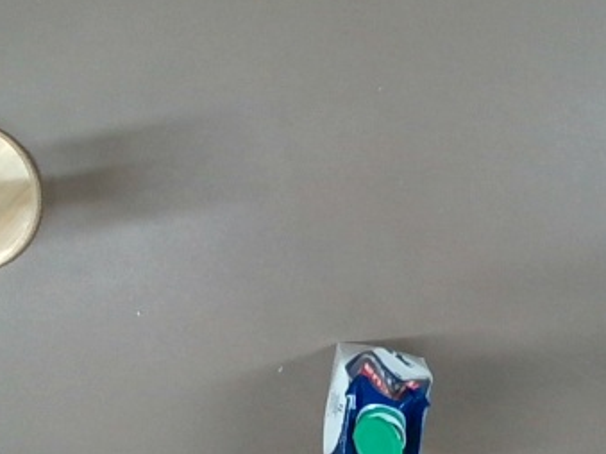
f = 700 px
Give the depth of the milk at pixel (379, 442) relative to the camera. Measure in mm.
I'd estimate 375 mm.
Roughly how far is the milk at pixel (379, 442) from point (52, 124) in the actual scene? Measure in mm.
Estimated: 396 mm.
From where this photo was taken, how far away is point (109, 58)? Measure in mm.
The depth is 599 mm.
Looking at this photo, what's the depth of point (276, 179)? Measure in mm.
I'd say 588 mm.
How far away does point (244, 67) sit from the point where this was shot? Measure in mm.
About 591 mm.
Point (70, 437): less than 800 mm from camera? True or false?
True.
